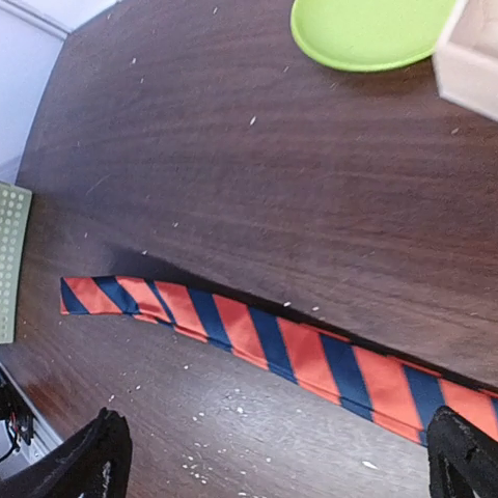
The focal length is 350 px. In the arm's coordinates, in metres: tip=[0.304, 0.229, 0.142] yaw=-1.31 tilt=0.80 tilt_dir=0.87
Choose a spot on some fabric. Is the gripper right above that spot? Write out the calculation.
Fabric: at (396, 393)
Spot straight below the gripper: (379, 374)
Offset right in the image ~ 0.010 m
Offset up in the image ~ -0.012 m
Image right, in the arm's axes = (cos(yaw), sin(yaw)) = (cos(-1.31), sin(-1.31)) = (0.258, -0.966)
Image up, in the arm's axes = (-sin(yaw), cos(yaw)) = (0.966, 0.258)
Move = offset right * image right + offset up * image up = 0.010 * (0.258, -0.966) + (-0.012) * (0.966, 0.258) = (-0.009, -0.013) m
Target = tip + move = (0.304, 0.229) + (-0.009, -0.013) = (0.295, 0.216) m
Length of the move = sqrt((-0.009)**2 + (-0.013)**2) = 0.016 m
Lined up (within 0.02 m)? 0.016 < 0.02, so yes
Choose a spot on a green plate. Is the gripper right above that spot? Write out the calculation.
Green plate: at (348, 35)
Spot straight below the gripper: (379, 374)
Offset right in the image ~ 0.003 m
Offset up in the image ~ 0.245 m
Image right, in the arm's axes = (cos(yaw), sin(yaw)) = (cos(-1.31), sin(-1.31)) = (0.258, -0.966)
Image up, in the arm's axes = (-sin(yaw), cos(yaw)) = (0.966, 0.258)
Move = offset right * image right + offset up * image up = 0.003 * (0.258, -0.966) + 0.245 * (0.966, 0.258) = (0.237, 0.060) m
Target = tip + move = (0.304, 0.229) + (0.237, 0.060) = (0.541, 0.289) m
Length of the move = sqrt(0.237**2 + 0.060**2) = 0.244 m
Lined up (within 0.02 m)? 0.244 >= 0.02, so no
